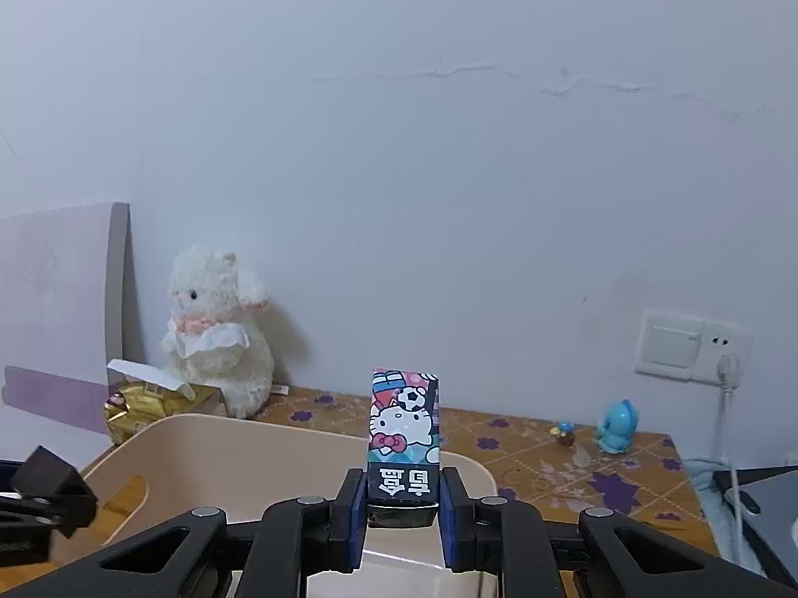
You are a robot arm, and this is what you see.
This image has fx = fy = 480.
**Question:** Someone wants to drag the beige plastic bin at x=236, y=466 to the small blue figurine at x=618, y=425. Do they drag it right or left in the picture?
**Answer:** Right

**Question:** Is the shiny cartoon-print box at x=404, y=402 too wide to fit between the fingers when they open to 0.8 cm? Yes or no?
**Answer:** Yes

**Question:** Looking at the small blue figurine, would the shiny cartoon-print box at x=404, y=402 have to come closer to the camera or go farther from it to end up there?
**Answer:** Farther

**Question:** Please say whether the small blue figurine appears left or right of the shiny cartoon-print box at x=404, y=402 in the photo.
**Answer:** Right

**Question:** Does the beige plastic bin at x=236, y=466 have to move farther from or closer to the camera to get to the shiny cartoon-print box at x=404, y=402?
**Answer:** Closer

